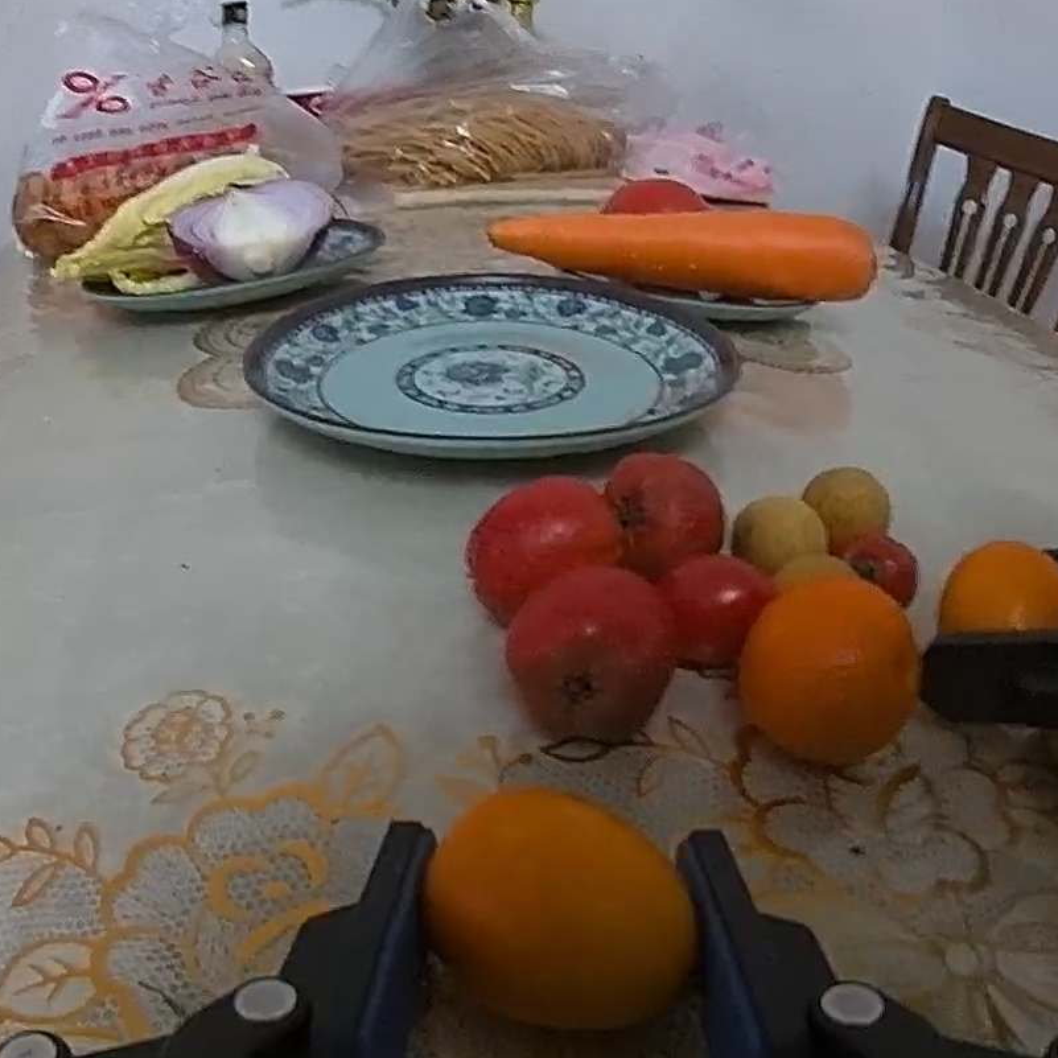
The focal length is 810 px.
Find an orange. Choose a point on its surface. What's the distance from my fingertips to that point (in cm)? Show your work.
Where the fingertips would meet: at (547, 852), depth: about 13.1 cm
Orange: at (562, 909), depth: about 9.2 cm
Ahead = object depth - fingertip depth = 9.2 - 13.1 = -3.9 cm
Right of the fingertips: about 0.2 cm
Down from the fingertips: about -0.3 cm
Total distance = sqrt(ahead^2 + right^2 + down^2) = sqrt((-3.9)^2 + 0.2^2 + (-0.3)^2) = 3.9 cm
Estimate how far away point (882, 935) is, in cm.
12.4
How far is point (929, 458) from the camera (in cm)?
27.1
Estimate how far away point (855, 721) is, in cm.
13.6
